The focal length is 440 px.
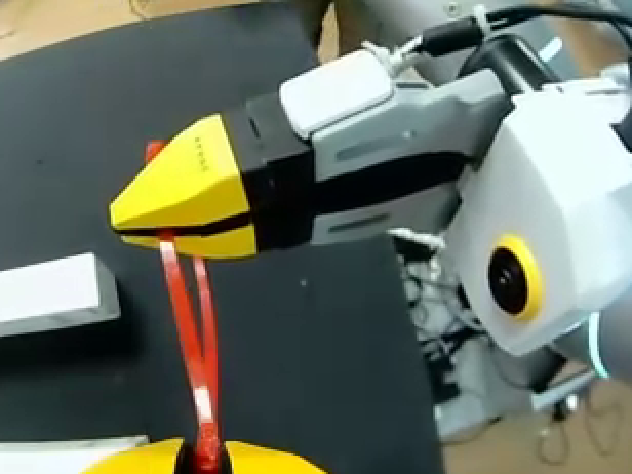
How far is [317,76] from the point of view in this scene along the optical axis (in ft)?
0.402

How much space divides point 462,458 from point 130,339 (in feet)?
4.209

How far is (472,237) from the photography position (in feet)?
0.512

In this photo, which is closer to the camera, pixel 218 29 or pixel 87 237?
pixel 87 237

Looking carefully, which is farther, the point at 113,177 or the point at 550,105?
the point at 113,177

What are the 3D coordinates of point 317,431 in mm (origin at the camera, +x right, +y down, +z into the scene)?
(11, 257, 539)

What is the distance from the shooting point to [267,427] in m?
0.528

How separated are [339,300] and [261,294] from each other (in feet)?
0.359

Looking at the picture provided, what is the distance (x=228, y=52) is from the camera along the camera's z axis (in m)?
0.702

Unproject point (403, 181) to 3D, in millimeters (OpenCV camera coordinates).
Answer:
(31, -19, 150)

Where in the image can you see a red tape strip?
(198, 345)

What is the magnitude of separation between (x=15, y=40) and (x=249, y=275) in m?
1.817

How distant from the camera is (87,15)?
1.596 m

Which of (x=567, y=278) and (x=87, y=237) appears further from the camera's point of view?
(x=87, y=237)

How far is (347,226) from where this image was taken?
16.6 cm

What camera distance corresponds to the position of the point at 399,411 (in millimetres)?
572

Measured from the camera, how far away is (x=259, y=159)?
0.121 m

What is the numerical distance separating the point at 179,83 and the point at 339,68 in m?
0.621
